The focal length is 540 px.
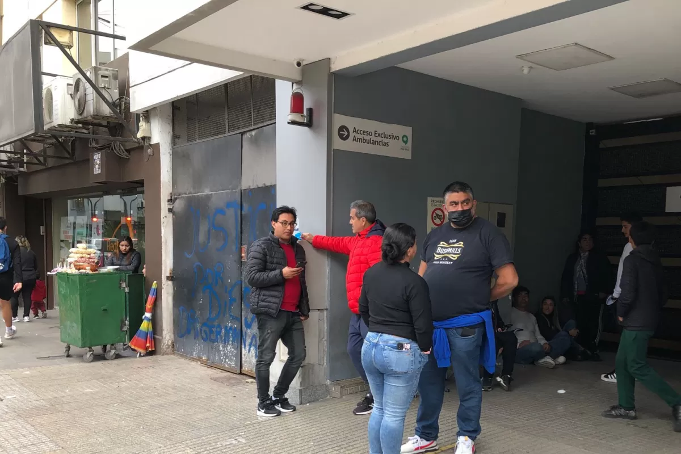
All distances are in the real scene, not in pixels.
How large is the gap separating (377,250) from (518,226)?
12.0 ft

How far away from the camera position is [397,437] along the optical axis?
333cm

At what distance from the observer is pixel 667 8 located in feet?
13.7

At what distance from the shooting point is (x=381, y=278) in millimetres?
3414

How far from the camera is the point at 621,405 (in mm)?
4828

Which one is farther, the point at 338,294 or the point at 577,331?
the point at 577,331

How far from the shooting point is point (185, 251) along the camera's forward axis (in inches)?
300

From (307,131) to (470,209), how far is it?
211cm

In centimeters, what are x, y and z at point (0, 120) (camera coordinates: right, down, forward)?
(-567, -177, 898)

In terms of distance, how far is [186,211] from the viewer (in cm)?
760

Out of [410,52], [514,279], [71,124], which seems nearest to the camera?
[514,279]

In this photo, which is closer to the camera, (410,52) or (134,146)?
(410,52)

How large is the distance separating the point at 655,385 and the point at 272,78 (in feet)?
15.4

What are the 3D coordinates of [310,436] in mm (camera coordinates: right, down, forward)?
(-248, 1709, 4406)

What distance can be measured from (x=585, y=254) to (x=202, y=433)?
229 inches

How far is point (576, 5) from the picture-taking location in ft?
11.7

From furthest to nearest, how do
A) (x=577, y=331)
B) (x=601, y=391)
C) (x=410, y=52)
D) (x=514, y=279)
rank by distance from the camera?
(x=577, y=331)
(x=601, y=391)
(x=410, y=52)
(x=514, y=279)

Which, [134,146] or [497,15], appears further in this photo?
[134,146]

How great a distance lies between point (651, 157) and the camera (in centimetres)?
765

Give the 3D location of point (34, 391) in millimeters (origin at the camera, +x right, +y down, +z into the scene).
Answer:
(-3300, 1780, 5820)

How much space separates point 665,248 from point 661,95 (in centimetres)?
216

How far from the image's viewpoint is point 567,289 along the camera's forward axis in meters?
7.75

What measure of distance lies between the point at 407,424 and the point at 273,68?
3527mm
